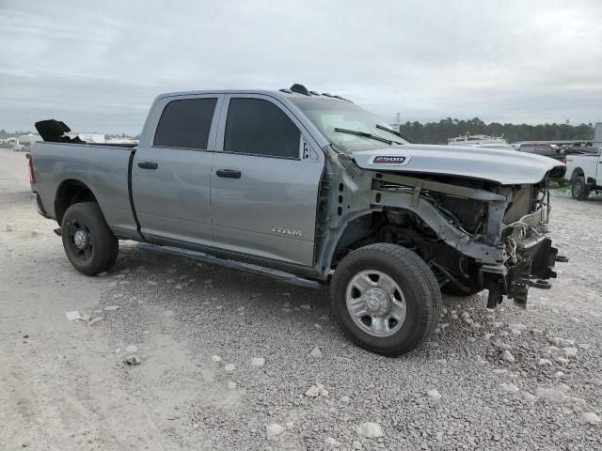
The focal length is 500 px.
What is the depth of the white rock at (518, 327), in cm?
439.5
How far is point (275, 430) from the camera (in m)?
2.883
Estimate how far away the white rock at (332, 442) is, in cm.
278.2
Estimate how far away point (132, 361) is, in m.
3.695
